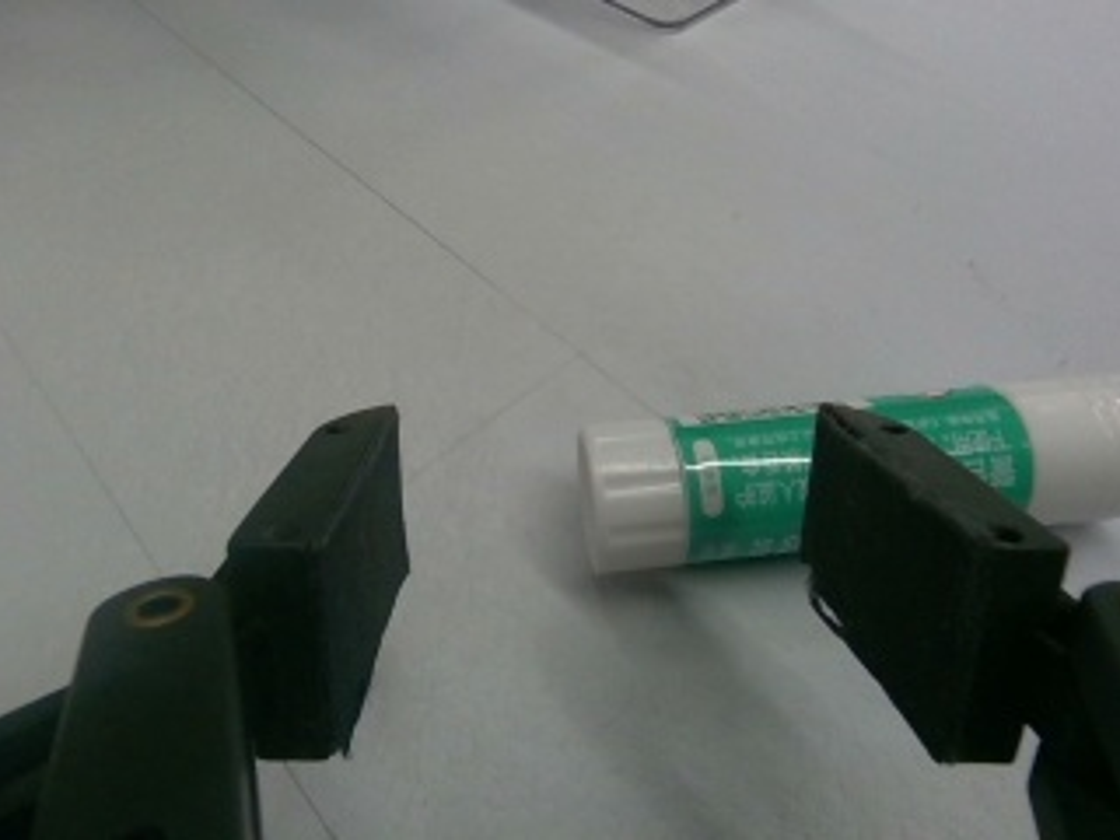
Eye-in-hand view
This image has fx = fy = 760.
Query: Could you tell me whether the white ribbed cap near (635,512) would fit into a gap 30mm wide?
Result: Yes
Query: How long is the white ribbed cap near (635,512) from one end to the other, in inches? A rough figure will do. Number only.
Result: 1
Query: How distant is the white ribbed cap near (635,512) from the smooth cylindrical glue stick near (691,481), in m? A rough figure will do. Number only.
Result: 0.01
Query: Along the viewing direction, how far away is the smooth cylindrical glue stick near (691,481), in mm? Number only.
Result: 121
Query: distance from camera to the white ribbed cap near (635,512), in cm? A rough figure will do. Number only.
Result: 12
